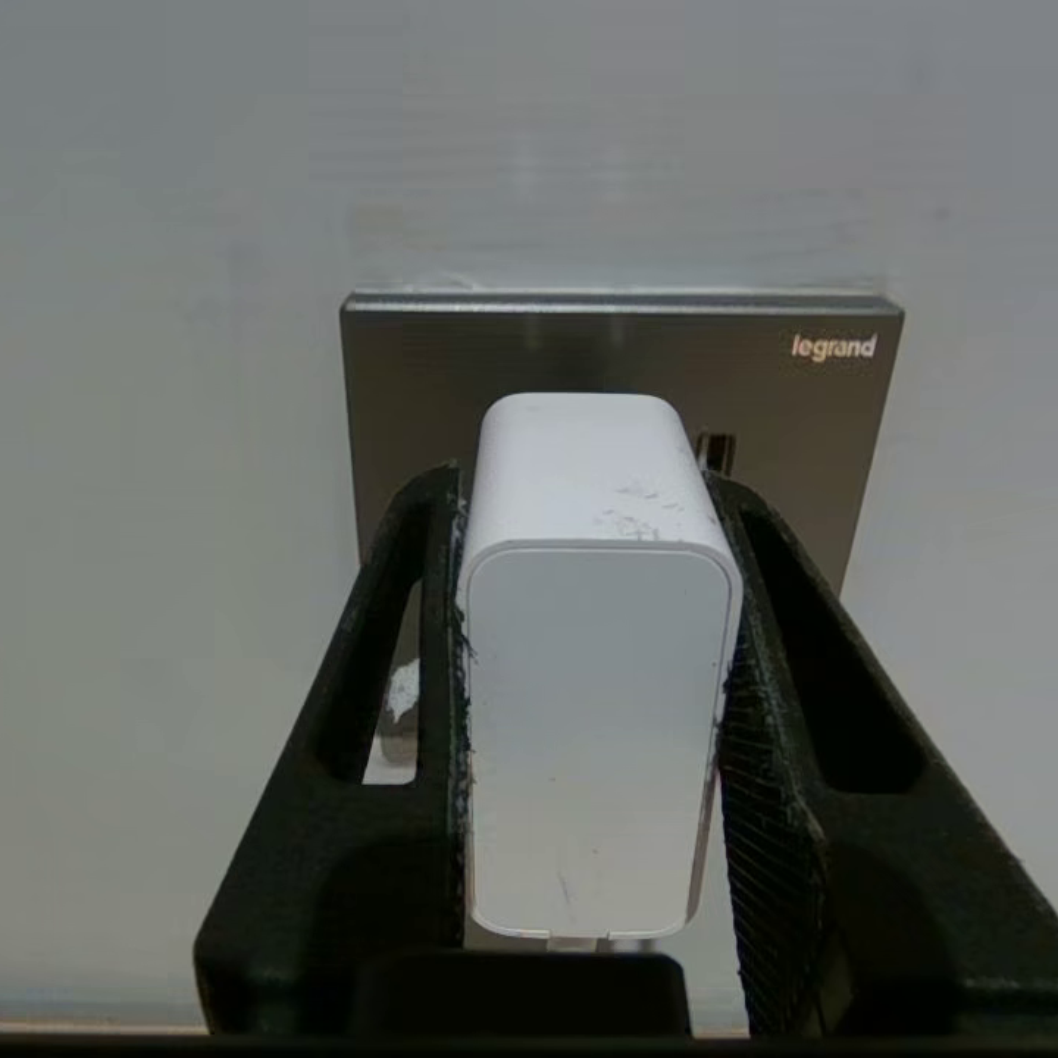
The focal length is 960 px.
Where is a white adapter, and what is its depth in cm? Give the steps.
Position in the image: (597, 582)
Edges: (466, 666), (729, 666)
Size in pixels = 729 − 466 = 263 px
True size ≈ 2.8 cm
Depth = focal length × true size ÷ size in pixels = 960 × 2.8 ÷ 263 = 10.2 cm
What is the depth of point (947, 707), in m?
0.210
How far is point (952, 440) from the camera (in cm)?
18.0
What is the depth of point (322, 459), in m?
0.181
